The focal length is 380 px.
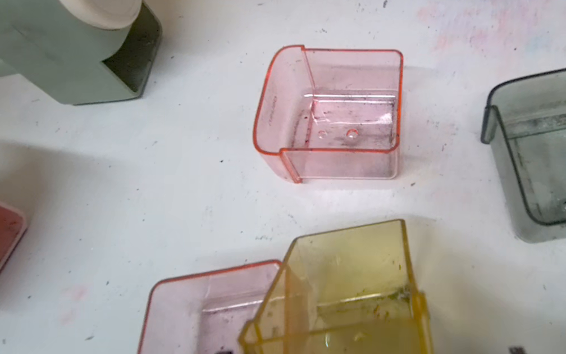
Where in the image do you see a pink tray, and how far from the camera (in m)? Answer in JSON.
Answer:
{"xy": [179, 319], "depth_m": 0.178}

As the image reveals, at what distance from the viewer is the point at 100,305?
0.20 metres

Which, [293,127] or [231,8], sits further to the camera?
[231,8]

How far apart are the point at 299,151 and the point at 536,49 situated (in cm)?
13.4

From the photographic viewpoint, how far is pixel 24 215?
230mm

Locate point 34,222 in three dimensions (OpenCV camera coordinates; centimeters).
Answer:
(-12.3, 2.1, 23.3)

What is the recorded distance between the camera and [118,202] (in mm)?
220

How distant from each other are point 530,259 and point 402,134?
78mm

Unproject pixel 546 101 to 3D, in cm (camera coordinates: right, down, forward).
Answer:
(11.2, -3.0, 13.9)

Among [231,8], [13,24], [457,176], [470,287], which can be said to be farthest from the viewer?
[231,8]

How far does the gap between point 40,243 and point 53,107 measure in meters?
0.09

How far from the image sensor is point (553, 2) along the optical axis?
0.18m

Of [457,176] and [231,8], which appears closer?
[457,176]

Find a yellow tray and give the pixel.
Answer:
(342,294)

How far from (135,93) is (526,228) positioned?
0.22 meters

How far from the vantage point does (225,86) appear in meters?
0.23

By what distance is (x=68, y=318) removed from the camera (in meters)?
0.20

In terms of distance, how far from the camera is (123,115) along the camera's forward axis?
24.9cm

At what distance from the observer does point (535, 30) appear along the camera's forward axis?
0.17 meters
